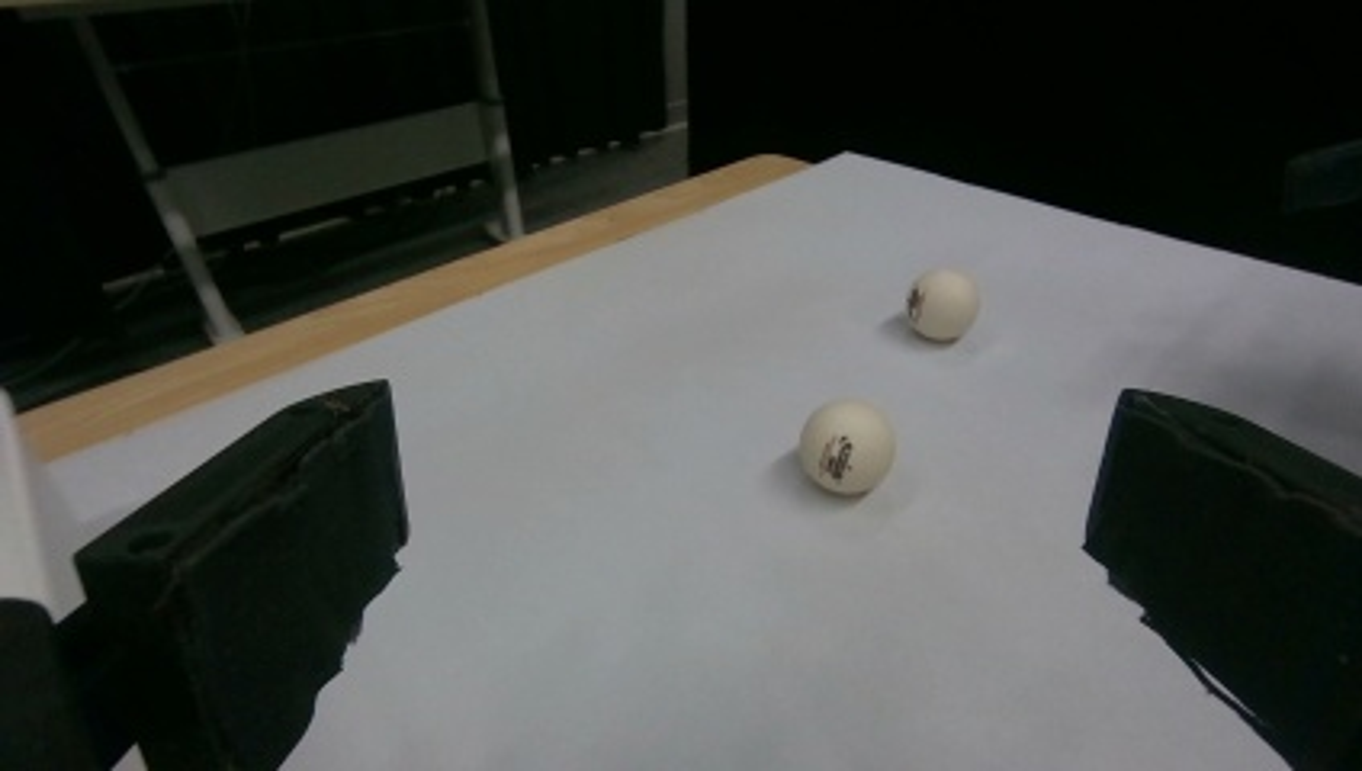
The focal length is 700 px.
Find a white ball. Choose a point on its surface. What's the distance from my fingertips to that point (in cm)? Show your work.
Where the fingertips would meet: at (740, 432), depth ~ 11.4 cm
White ball: at (942, 297), depth ~ 37.8 cm
Forward = object depth - fingertip depth = 37.8 - 11.4 = 26.4 cm
Right of the fingertips ~ 13.2 cm
Down from the fingertips ~ -5.6 cm
Total distance = sqrt(forward**2 + right**2 + down**2) = sqrt(26.4**2 + 13.2**2 + (-5.6)**2) = 30.0 cm
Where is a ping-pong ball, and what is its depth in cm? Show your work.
Pixel: (849, 432)
Edges: (848, 399), (848, 493)
Size in pixels = 493 - 399 = 94 px
Actual size ~ 3.8 cm
Distance from the camera = focal length * actual size / size in pixels = 700 * 3.8 / 94 = 28.3 cm
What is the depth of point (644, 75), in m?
2.627
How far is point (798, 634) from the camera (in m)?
0.247
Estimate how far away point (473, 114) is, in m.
1.782
